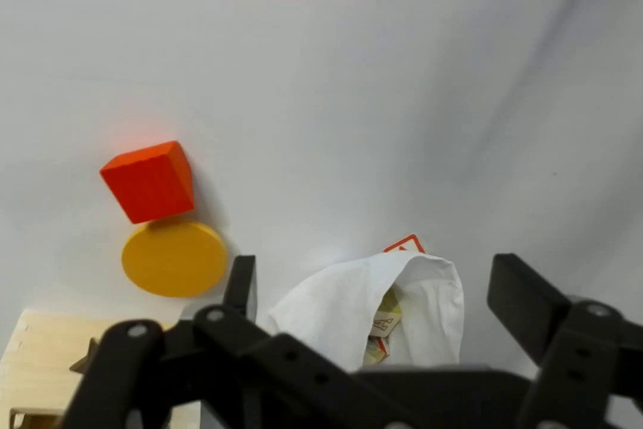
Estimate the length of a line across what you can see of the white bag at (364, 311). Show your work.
Actual size ≈ 13.5 cm
Opposite edges: (269, 318), (463, 305)
Size in pixels = √((463 - 269)² + (318 - 305)²) = 194 px
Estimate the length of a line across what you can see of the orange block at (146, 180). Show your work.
Actual size ≈ 4.2 cm
Opposite edges: (139, 150), (157, 218)
Size in pixels = √((157 - 139)² + (218 - 150)²) = 70 px
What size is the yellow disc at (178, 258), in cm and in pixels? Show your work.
Actual size ≈ 7.0 cm
Opposite edges: (121, 258), (226, 258)
Size in pixels = 226 - 121 = 105 px
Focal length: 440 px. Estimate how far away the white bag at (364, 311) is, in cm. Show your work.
Depth = focal length × actual size / size in pixels = 440 × 13.5 / 194 = 30.6 cm
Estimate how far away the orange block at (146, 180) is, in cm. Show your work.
Depth = focal length × actual size / size in pixels = 440 × 4.2 / 70 = 26.4 cm
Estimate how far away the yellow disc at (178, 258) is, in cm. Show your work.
Depth = focal length × actual size / size in pixels = 440 × 7.0 / 105 = 29.3 cm
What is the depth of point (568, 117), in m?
0.292
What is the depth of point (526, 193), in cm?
33.0
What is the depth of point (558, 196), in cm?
33.5
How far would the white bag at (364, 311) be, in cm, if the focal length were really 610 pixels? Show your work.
Depth = focal length × actual size / size in pixels = 610 × 13.5 / 194 = 42.4 cm
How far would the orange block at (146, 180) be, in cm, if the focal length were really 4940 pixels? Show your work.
Depth = focal length × actual size / size in pixels = 4940 × 4.2 / 70 = 296.4 cm
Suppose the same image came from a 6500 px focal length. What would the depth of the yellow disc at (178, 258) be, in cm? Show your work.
Depth = focal length × actual size / size in pixels = 6500 × 7.0 / 105 = 433.3 cm
